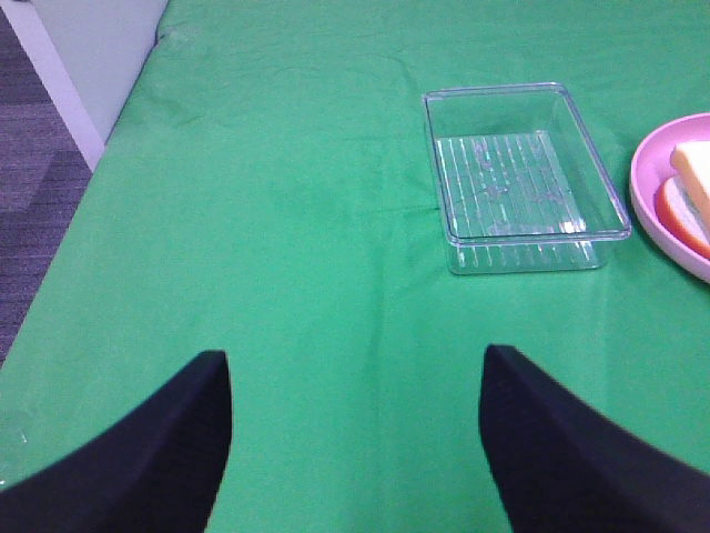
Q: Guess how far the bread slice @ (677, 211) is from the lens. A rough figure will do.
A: It's 18 inches away.
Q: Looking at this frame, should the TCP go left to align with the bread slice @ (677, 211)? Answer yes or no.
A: no
